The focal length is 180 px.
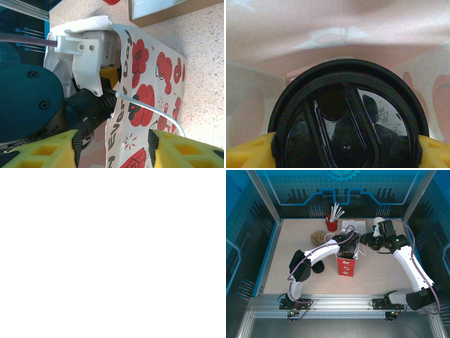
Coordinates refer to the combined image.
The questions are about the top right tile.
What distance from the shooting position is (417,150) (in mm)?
81

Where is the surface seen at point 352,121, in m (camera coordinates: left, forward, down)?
(-0.007, 0.088, 0.018)

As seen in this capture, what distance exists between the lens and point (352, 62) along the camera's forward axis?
3.55 inches

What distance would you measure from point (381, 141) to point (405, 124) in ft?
0.045

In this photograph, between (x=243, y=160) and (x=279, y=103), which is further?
(x=279, y=103)

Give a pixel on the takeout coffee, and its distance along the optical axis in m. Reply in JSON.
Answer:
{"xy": [346, 122], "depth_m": 0.088}

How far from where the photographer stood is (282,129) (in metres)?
0.086

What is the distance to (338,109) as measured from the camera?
89mm

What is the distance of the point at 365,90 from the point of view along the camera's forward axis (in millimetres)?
88

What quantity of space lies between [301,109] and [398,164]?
0.173 ft

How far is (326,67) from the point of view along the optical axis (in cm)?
9.3

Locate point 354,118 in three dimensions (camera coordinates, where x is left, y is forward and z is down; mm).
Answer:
(-8, 87, 17)

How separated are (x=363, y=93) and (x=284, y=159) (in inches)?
1.93

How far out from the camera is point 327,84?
0.086m

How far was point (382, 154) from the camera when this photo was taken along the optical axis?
0.279ft

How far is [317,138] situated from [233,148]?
35 millimetres
